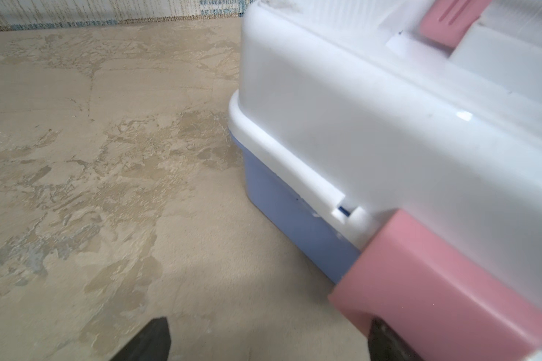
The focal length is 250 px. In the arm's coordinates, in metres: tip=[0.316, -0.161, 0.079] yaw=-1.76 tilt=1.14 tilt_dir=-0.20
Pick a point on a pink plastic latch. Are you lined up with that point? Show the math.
Pink plastic latch: pixel (470, 325)
Where the gripper would land, going straight down: (261, 359)
Offset right in the picture ≈ 0.058 m
Offset up in the picture ≈ -0.003 m
Picture right, in the arm's axes = (cos(yaw), sin(yaw)) = (cos(-1.76), sin(-1.76)) = (-0.188, -0.982)
Picture up, in the arm's axes = (-sin(yaw), cos(yaw)) = (0.982, -0.188)
Move = offset right × picture right + offset up × picture up = 0.058 × (-0.188, -0.982) + (-0.003) × (0.982, -0.188) = (-0.014, -0.056) m
New position = tip + move = (0.316, -0.161) + (-0.014, -0.056) = (0.302, -0.217) m
Distance to move = √((-0.014)² + (-0.056)²) = 0.058 m
Lined up (within 0.02 m)? 0.058 ≥ 0.02, so no
